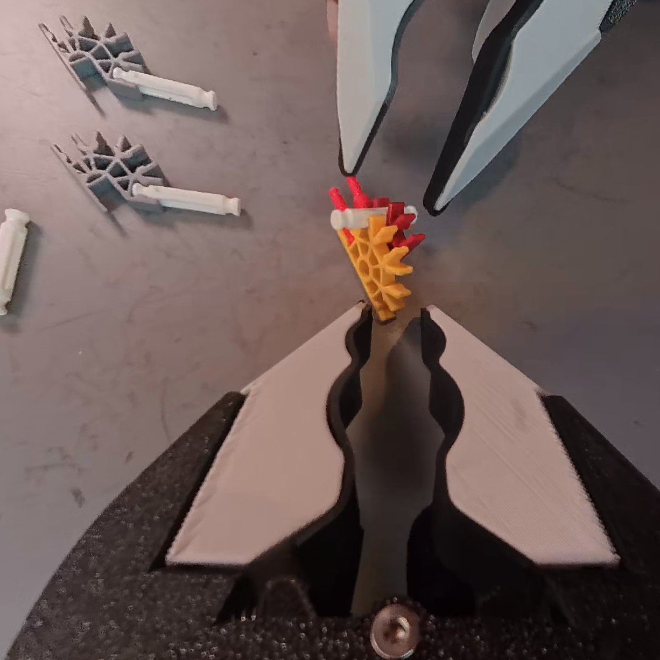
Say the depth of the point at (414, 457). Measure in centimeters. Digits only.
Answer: 14.4
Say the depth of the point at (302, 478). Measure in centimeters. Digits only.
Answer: 7.7
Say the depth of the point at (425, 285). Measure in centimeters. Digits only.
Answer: 16.0
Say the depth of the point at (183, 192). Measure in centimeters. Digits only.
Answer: 16.0
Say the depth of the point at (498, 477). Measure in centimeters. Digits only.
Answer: 7.1
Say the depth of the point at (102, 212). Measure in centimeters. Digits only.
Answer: 16.5
